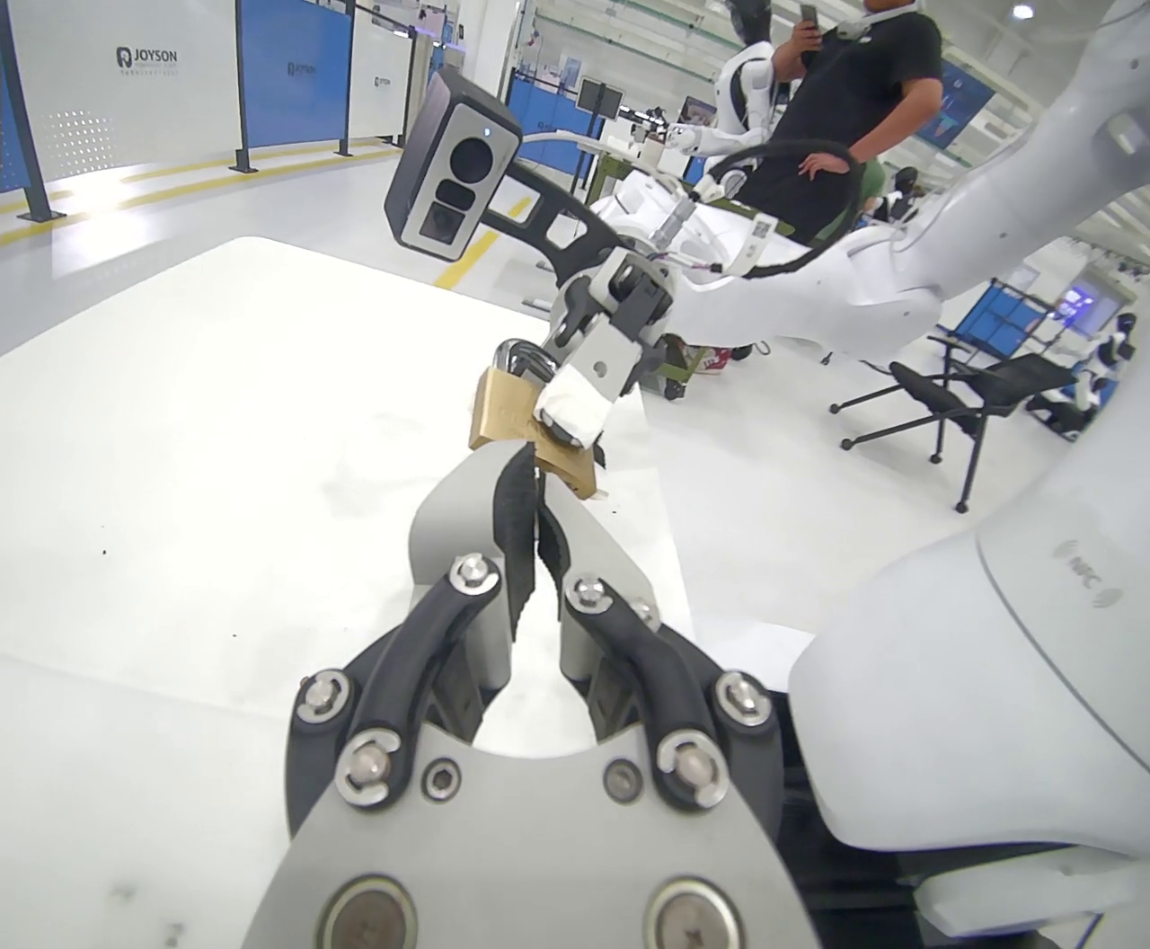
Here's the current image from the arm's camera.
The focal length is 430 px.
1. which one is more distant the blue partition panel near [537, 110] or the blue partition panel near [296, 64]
the blue partition panel near [537, 110]
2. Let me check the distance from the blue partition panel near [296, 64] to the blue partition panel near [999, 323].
648.5 cm
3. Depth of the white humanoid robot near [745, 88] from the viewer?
180.9 cm
